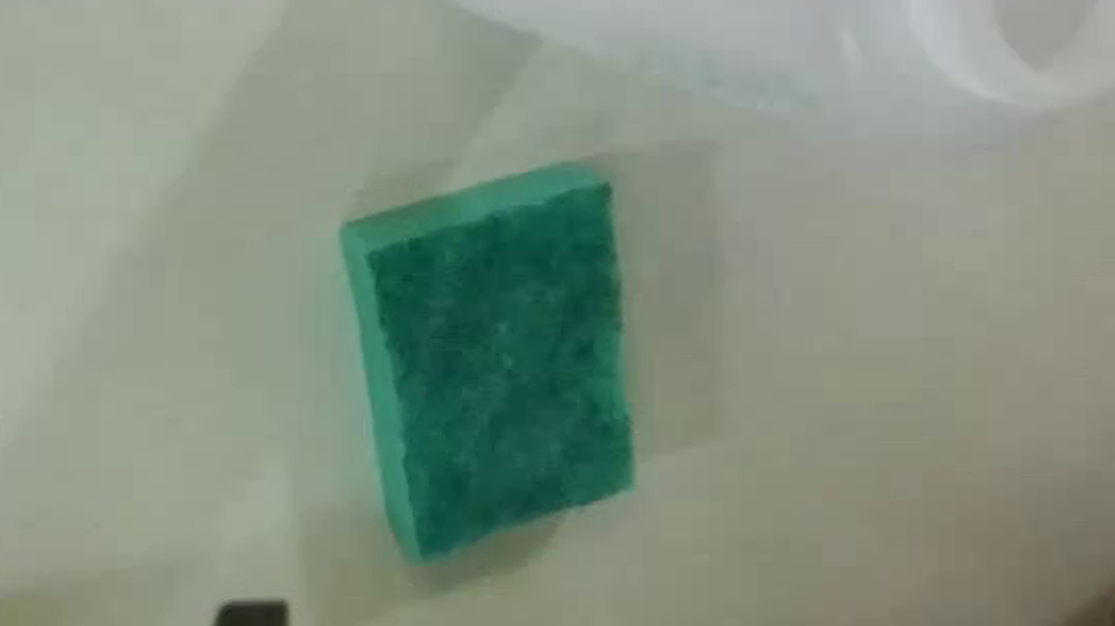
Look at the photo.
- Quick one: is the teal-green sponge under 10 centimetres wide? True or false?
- true
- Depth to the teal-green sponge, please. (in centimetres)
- about 33.4 centimetres
